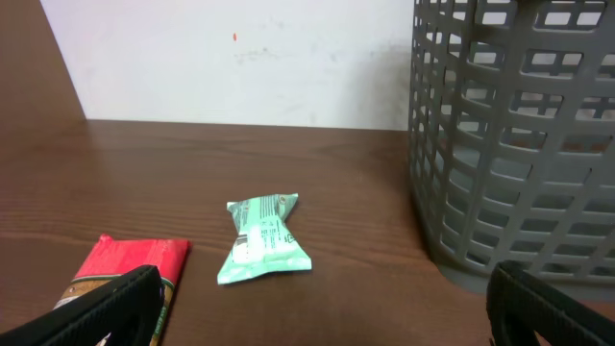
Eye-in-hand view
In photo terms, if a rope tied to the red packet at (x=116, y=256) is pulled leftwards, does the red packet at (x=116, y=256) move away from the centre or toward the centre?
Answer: away from the centre
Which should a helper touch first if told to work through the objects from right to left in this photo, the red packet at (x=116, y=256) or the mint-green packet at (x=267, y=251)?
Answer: the mint-green packet
